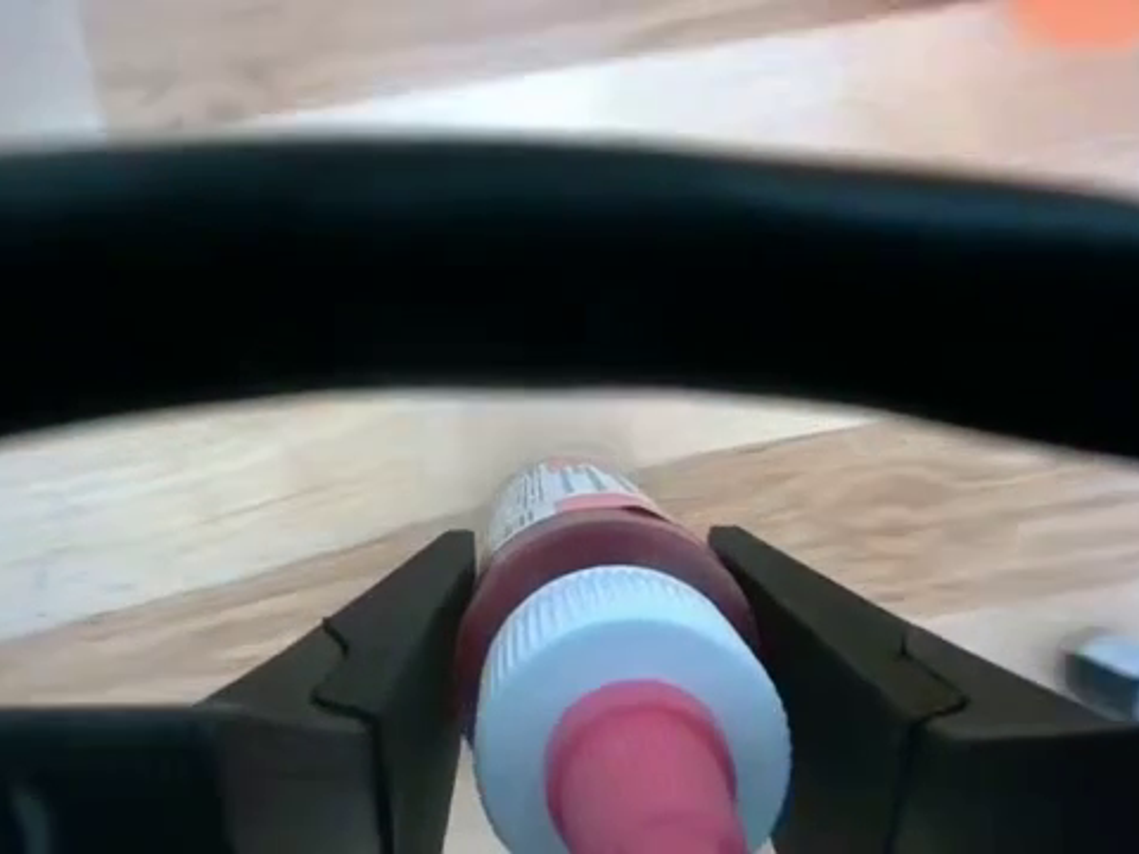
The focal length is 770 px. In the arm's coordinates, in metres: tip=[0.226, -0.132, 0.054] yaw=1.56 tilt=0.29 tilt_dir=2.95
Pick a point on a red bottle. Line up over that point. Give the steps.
Red bottle: pixel (594, 622)
Spot straight below the gripper: (600, 568)
Offset right in the picture ~ -0.006 m
Offset up in the picture ~ 0.005 m (as if seen from straight overhead; perspective puts the point's pixel below the landing spot)
Picture right, in the arm's axes = (cos(yaw), sin(yaw)) = (cos(1.56), sin(1.56)) = (0.011, 1.000)
Picture up, in the arm's axes = (-sin(yaw), cos(yaw)) = (-1.000, 0.011)
Move = offset right * picture right + offset up * picture up = -0.006 * (0.011, 1.000) + 0.005 * (-1.000, 0.011) = (-0.005, -0.006) m
Goal = tip + move = (0.226, -0.132) + (-0.005, -0.006) = (0.221, -0.138) m
Length of the move = sqrt((-0.005)**2 + (-0.006)**2) = 0.008 m
Already lined up (within 0.02 m)? 0.008 < 0.02, so yes
